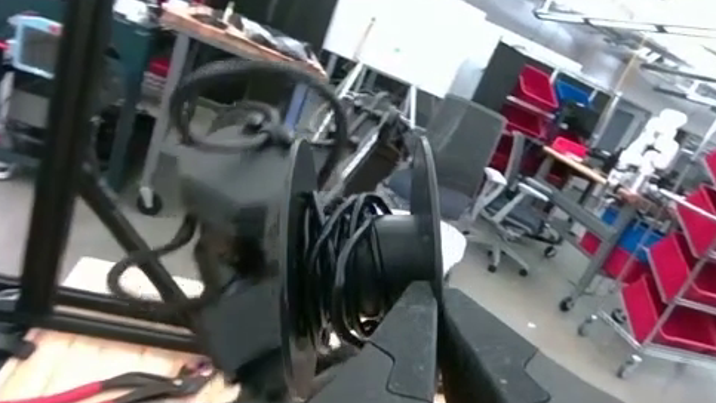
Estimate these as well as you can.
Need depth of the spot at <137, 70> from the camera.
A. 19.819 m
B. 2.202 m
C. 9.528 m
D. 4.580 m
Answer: B
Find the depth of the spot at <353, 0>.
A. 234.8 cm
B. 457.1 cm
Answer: B
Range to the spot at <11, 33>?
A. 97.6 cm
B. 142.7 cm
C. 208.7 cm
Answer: C
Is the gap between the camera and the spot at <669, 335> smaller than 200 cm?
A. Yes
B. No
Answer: B
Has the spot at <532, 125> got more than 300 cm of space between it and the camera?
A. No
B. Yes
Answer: B
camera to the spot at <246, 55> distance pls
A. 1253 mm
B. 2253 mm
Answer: B
